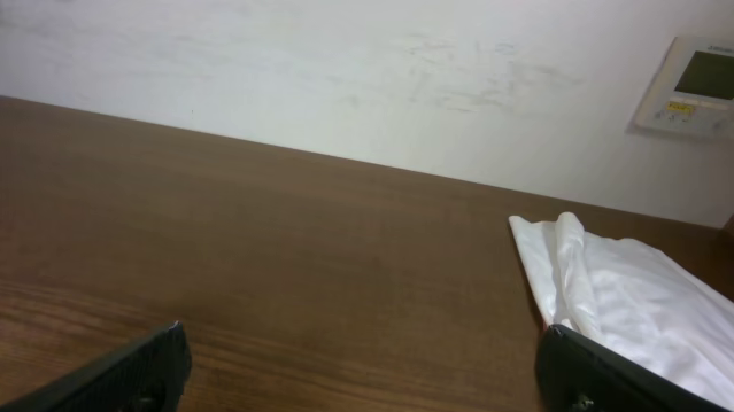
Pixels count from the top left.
depth check: point (332, 56) vs point (694, 358), which is farther
Answer in JSON.
Answer:
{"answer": "point (332, 56)"}
Estimate the distance between the camera and point (562, 17). In mm, please. A rough figure will do. Answer in JSON.
Answer:
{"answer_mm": 509}
How far does the point at pixel (688, 85) lie from the point of view of this shot (mm)? A rough figure will do. Answer in JSON.
Answer:
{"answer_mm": 527}
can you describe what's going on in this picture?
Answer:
a gripper's two dark fingers reach in from the bottom over a mostly bare brown surface. a white cloth lies on the right side, and behind it is a white wall. a pale device with a dark screen is at the upper right.
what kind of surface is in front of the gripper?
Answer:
it's a brown surface that looks like wood, up against a white wall.
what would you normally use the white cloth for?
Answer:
wiping or drying things
